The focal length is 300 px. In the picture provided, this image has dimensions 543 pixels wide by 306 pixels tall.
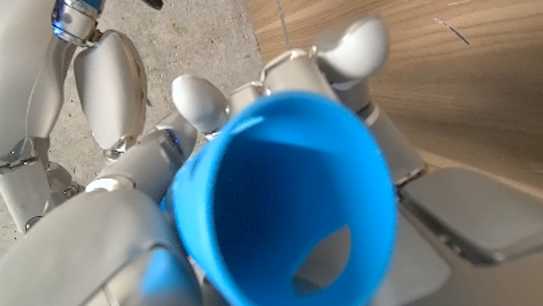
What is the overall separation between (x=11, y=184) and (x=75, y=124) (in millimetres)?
634

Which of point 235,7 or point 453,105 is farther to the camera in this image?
point 235,7

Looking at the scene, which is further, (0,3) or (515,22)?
(515,22)

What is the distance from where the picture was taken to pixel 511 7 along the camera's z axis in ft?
0.675

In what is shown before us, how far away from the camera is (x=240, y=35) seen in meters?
0.776

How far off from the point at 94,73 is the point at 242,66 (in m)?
0.651

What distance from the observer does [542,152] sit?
0.730 ft

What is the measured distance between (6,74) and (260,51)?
2.257ft

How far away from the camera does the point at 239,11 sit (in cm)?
76.1

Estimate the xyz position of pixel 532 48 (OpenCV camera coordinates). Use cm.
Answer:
(17.2, -6.3, 20.4)

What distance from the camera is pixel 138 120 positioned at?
0.179 meters

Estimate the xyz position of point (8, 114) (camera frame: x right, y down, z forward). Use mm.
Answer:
(-139, -19, 150)

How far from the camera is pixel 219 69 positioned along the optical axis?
30.60 inches

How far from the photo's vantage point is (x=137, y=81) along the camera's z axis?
0.175 meters

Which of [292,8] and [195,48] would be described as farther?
[195,48]

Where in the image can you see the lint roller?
(284,210)

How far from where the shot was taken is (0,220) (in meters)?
0.697

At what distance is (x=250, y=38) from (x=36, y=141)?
0.678 meters
